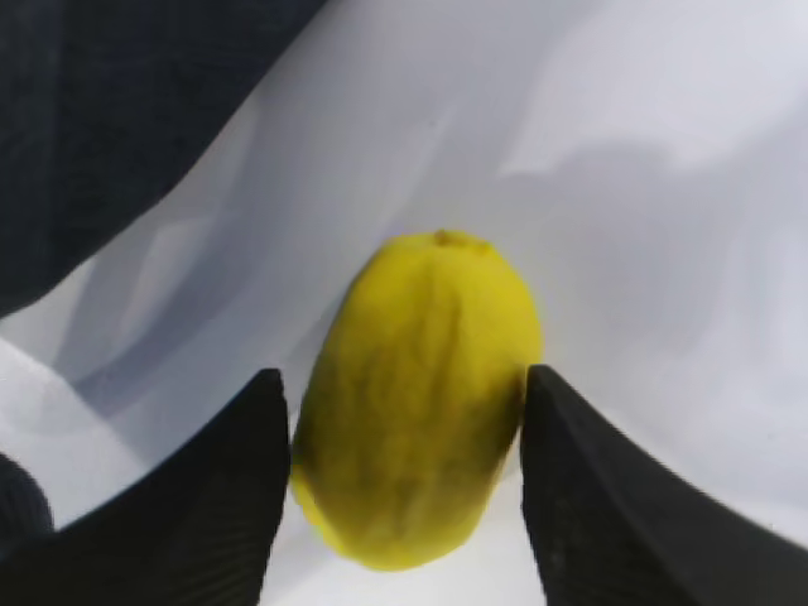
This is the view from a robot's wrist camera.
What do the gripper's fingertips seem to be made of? Black plastic or rubber
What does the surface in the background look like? It is a plain, pale whitish surface with soft grey shadows across it.
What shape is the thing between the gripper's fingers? It is a rounded oval, a bit like an egg.
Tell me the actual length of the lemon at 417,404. About 6.6 cm, I think.
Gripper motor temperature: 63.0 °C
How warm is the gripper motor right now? 63.0 °C
